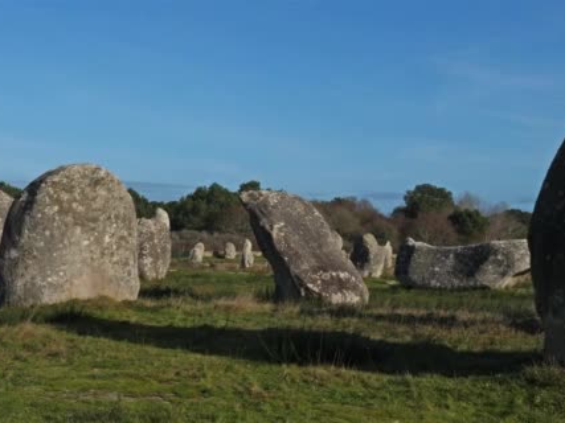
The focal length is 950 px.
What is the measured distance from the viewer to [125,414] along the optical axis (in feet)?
25.3

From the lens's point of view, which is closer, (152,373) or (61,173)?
(152,373)

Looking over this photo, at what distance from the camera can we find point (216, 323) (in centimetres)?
1371

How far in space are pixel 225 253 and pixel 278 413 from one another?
3720 centimetres

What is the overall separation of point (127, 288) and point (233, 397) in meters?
8.45

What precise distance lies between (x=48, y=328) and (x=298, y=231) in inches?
266

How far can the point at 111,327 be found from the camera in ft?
43.5

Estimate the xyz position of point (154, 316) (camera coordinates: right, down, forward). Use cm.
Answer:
(-196, 161, 1445)

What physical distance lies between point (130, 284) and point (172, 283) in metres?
6.57

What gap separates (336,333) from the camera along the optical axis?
11.6m

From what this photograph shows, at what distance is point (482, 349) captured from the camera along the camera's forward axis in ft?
37.0

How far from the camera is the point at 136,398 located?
8.63 meters

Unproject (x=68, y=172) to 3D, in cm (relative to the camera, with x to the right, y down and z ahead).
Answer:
(-374, -68, 1648)

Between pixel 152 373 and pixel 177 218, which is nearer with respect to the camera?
pixel 152 373

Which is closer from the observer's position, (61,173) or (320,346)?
(320,346)

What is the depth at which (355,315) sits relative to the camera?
49.1 ft

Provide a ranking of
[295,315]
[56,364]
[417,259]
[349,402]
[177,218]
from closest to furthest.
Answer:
[349,402] → [56,364] → [295,315] → [417,259] → [177,218]

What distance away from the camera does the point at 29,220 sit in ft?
51.8

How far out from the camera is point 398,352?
35.1 ft

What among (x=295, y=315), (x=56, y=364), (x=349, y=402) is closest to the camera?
(x=349, y=402)

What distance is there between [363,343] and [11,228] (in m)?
7.57

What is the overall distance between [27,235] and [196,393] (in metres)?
7.83

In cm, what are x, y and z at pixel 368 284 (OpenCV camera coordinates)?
(229, 195, 2532)
